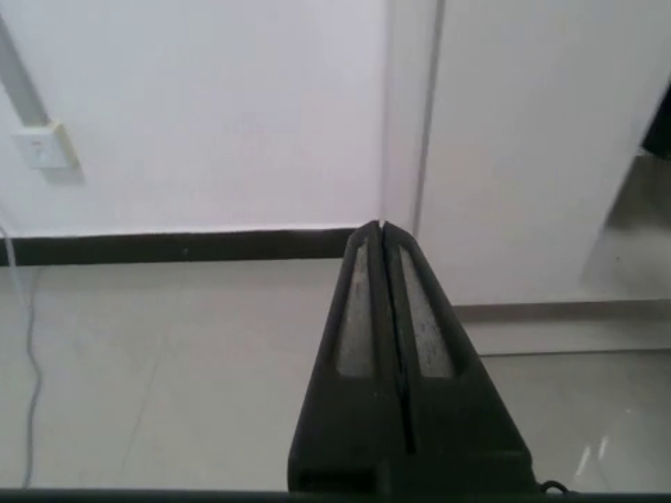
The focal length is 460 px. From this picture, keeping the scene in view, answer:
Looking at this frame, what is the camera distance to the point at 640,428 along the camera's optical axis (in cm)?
54.9

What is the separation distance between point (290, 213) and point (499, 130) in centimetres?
37.4

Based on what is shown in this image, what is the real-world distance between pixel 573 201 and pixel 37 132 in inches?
25.59

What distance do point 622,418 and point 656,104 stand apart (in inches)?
15.29

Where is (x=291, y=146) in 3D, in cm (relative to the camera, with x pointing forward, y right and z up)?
(63.5, -6.2, 14.6)

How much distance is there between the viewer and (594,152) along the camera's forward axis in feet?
1.367

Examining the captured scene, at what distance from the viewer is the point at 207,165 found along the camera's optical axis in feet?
2.128

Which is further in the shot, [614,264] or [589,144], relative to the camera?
[614,264]

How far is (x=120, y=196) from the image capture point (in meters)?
0.673

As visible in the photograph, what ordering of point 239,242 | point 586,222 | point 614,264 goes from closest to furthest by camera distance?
1. point 586,222
2. point 614,264
3. point 239,242

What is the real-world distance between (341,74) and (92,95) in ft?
1.044

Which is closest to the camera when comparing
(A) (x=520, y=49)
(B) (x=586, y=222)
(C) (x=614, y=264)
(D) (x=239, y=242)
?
(A) (x=520, y=49)

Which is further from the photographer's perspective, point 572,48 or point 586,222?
point 586,222

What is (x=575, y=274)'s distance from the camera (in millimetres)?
522

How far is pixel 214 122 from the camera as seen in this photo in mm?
611

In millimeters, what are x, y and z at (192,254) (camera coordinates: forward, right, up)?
(728, -229, -6)

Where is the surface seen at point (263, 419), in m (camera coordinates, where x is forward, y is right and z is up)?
(0.558, -0.090, -0.207)

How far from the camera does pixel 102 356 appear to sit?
62.2 cm

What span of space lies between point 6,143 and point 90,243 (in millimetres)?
176

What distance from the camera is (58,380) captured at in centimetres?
59.8

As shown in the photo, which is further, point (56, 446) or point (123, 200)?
point (123, 200)

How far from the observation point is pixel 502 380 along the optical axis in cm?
59.5

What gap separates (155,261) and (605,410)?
0.681 metres
